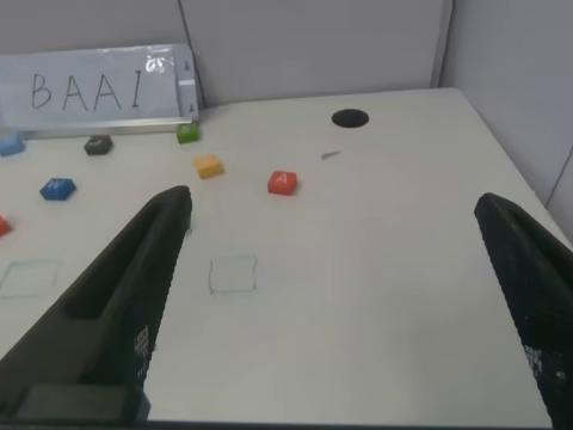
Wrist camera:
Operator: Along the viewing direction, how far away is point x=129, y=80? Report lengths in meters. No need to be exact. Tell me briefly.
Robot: Looking through the camera, point x=129, y=80 is about 0.62 meters away.
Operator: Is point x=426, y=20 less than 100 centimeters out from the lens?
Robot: yes
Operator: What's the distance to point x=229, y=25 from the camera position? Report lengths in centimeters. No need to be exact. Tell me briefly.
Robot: Point x=229, y=25 appears at a camera distance of 61 centimeters.
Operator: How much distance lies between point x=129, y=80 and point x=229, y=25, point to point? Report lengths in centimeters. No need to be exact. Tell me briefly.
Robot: The direct distance between point x=129, y=80 and point x=229, y=25 works out to 18 centimeters.
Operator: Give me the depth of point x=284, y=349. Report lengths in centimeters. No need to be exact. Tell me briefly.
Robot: The depth of point x=284, y=349 is 34 centimeters.
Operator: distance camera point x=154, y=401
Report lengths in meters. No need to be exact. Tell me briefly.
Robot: The depth of point x=154, y=401 is 0.32 meters.
